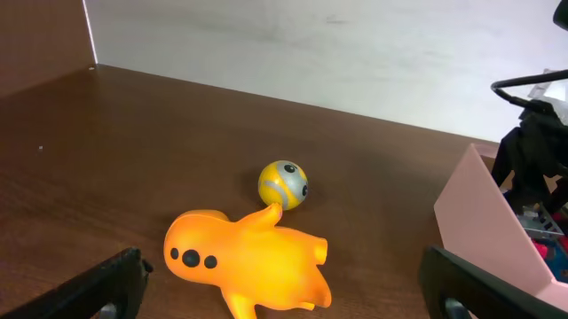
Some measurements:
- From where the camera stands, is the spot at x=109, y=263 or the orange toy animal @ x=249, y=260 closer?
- the spot at x=109, y=263
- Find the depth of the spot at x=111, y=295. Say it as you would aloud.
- eight centimetres
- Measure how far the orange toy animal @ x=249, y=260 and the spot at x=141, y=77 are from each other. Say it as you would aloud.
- fifty-six centimetres
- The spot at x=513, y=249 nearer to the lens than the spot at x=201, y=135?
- yes
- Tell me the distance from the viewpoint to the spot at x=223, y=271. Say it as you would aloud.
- twenty-one centimetres
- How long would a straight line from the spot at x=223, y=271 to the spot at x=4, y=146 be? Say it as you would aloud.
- thirty-seven centimetres
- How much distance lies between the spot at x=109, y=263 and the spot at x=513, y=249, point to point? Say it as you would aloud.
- twenty-six centimetres
